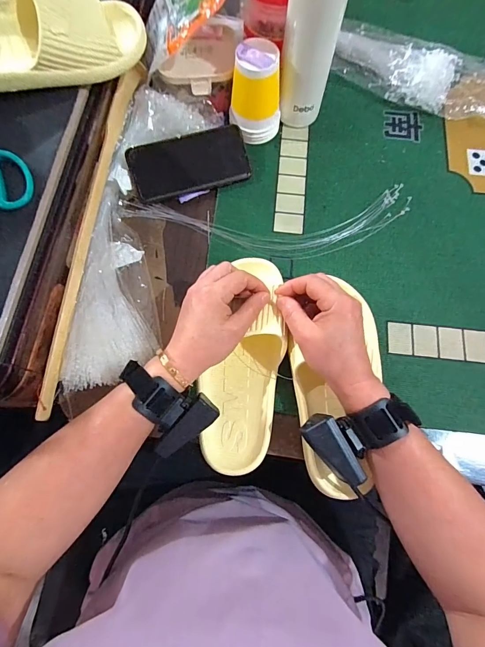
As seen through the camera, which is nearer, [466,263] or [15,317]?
[15,317]

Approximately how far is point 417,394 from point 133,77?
55.3 cm

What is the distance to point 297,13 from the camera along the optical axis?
0.379 m

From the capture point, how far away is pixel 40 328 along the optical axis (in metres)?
0.367

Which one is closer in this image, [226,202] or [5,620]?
[5,620]

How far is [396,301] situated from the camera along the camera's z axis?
17.09 inches

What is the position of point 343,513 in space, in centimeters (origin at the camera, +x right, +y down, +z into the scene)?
(13.3, 24.9, 44.6)

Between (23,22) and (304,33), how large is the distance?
31.4cm

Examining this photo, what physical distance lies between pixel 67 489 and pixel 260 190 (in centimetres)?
41.1

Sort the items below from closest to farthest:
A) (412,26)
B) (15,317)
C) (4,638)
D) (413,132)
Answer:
(4,638) < (15,317) < (413,132) < (412,26)

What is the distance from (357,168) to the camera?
19.29 inches

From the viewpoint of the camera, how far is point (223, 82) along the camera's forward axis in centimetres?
46.7

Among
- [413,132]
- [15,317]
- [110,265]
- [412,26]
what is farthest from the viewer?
[412,26]

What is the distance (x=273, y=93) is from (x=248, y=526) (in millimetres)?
520

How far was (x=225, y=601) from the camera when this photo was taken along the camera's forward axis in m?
0.245

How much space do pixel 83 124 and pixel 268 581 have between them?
1.649 feet

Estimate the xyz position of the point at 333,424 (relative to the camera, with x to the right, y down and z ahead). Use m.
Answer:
(0.086, 0.095, 0.320)

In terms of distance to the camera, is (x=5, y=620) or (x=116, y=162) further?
(x=116, y=162)

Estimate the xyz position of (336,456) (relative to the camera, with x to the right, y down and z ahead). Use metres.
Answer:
(0.089, 0.126, 0.323)

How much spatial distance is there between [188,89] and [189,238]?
202 millimetres

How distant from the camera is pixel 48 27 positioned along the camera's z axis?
1.119 ft

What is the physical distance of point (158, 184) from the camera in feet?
1.522

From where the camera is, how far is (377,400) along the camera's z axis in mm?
314
